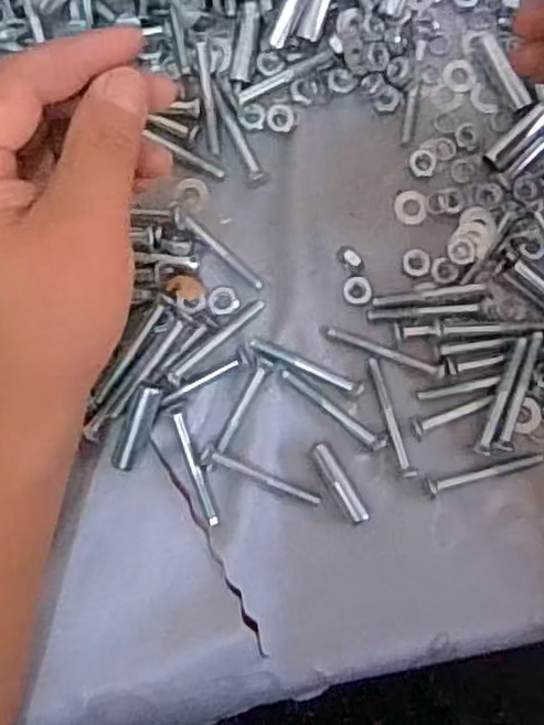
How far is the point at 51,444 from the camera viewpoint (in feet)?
0.915

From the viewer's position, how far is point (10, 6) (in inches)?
14.00

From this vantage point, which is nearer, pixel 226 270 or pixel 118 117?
pixel 118 117

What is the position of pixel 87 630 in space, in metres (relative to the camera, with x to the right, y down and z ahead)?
(-0.078, 0.114, 0.343)

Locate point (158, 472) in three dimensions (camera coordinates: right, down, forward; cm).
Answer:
(-5.0, 4.8, 34.9)

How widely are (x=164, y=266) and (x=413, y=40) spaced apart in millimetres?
161

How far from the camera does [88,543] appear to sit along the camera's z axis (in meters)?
0.346

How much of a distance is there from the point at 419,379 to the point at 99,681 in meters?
0.191

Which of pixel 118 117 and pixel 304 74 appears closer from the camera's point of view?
pixel 118 117

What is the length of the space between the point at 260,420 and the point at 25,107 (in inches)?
6.50

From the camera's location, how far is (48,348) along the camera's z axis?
257mm

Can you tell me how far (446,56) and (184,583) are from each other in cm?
27.5

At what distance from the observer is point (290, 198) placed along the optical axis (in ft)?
1.179

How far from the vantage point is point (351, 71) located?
355mm

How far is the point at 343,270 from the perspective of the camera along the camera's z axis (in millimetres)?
353

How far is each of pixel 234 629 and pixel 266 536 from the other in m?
0.041

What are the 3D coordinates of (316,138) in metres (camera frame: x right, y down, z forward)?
(0.021, -0.107, 0.360)

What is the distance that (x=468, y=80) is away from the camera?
1.192ft

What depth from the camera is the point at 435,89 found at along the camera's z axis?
0.363 metres

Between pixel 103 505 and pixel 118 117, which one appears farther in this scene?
pixel 103 505

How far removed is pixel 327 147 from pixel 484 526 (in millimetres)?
191
